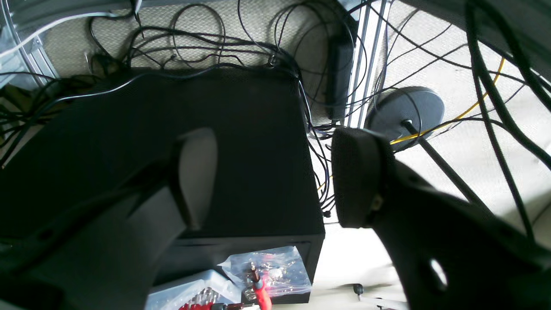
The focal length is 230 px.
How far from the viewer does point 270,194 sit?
0.276 metres

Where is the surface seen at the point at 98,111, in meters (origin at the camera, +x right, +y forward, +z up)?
(-0.282, 0.361, 0.072)

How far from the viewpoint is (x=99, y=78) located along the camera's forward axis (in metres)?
0.475

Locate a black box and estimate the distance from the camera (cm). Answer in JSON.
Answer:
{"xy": [137, 126], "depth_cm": 34.2}

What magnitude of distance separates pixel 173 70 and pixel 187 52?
46mm

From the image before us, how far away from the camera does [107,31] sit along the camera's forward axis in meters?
0.422

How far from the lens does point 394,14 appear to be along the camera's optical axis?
0.417 m

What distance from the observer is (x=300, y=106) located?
40.5 centimetres

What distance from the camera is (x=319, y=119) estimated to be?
54.2cm

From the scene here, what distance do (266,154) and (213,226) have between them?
4.64 inches

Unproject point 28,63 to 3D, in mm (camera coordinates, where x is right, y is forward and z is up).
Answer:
(-455, 412, 169)

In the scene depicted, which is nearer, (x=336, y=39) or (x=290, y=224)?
(x=290, y=224)

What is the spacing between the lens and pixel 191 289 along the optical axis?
27.6 cm

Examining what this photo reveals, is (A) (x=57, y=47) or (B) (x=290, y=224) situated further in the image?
(A) (x=57, y=47)

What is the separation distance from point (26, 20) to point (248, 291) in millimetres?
534

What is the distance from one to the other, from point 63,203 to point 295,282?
0.925 ft

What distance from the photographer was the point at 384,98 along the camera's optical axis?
0.508 meters

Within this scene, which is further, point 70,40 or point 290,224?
point 70,40
